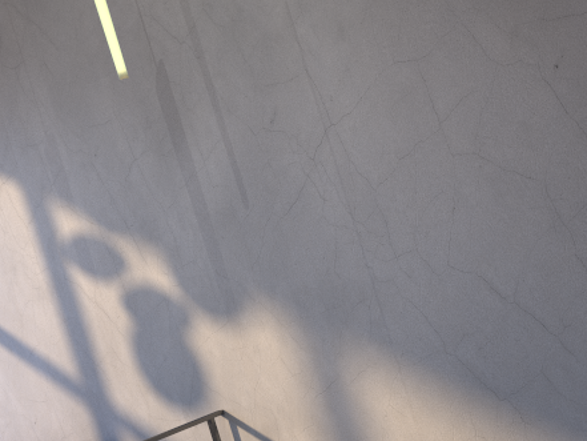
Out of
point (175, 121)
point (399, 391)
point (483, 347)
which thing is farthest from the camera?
point (175, 121)

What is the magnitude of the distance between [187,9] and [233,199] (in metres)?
0.84

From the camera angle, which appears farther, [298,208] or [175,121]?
[175,121]

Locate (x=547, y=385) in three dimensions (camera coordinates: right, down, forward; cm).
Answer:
(87, 57, 399)

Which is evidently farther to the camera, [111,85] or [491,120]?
[111,85]

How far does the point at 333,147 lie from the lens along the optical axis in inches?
182

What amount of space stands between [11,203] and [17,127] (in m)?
0.52

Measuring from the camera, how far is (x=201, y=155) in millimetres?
5360

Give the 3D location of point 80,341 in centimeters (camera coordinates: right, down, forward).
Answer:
(-118, 67, 676)

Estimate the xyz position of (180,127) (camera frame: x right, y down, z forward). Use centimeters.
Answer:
(-51, -42, 544)

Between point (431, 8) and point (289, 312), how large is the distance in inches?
64.2

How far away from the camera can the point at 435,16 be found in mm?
4013

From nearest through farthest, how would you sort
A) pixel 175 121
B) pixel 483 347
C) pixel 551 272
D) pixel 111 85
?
1. pixel 551 272
2. pixel 483 347
3. pixel 175 121
4. pixel 111 85

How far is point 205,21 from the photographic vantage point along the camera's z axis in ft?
16.7

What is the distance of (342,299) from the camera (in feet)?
15.7

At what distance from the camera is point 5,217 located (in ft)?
23.5

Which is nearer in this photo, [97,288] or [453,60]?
[453,60]

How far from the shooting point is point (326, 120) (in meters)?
4.61

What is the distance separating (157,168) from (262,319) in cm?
94

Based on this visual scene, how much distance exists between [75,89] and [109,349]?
1.41m

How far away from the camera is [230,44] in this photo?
4.99 meters

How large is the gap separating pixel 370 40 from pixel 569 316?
1249 mm

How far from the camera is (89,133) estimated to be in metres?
6.13
